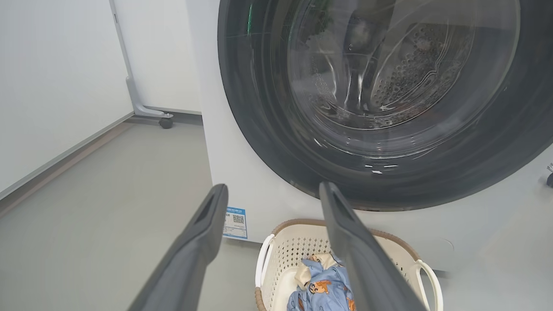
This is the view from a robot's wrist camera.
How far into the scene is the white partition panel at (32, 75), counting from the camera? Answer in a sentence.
The estimated depth of the white partition panel at (32, 75) from the camera is 25.1 in.

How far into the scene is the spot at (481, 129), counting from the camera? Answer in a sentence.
The estimated depth of the spot at (481, 129) from the camera is 13.6 in.

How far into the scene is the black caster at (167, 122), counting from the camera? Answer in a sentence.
The estimated depth of the black caster at (167, 122) from the camera is 42.8 in.

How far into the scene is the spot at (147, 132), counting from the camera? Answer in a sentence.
The estimated depth of the spot at (147, 132) from the camera is 42.2 in.

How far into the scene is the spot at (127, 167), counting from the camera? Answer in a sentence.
The estimated depth of the spot at (127, 167) from the camera is 33.7 in.

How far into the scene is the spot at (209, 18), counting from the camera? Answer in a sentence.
The estimated depth of the spot at (209, 18) from the camera is 13.3 in.

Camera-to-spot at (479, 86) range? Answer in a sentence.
The camera sees the spot at (479, 86) at a depth of 13.6 in.

